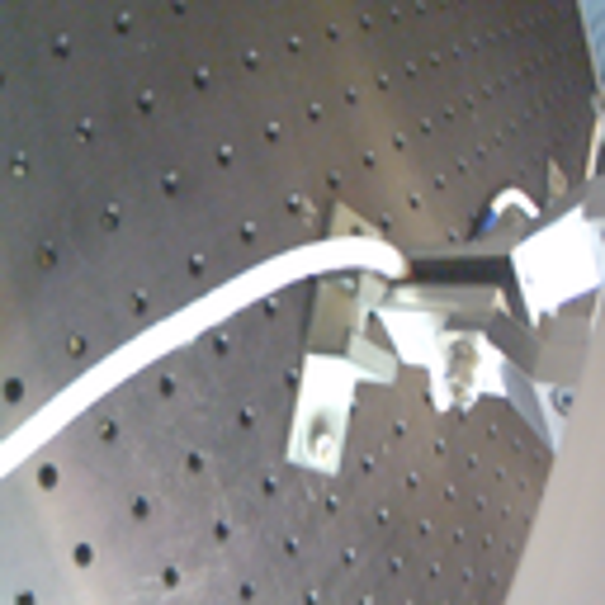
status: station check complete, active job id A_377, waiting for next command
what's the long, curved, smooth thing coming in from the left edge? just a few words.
a cable or tube
At what distance from the camera does the fixture at pixel (337,361) appear?
About 19.8 cm from the camera.
Say how far the spot at (229,96) is from the fixture at pixel (337,361).
Best guess: 9.1 cm.
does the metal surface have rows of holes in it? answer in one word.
yes
What's the range from the camera to the spot at (77,49)?
About 15.8 cm from the camera.
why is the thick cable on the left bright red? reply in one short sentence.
the thick cable is actually white, not red.
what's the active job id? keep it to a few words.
A_377
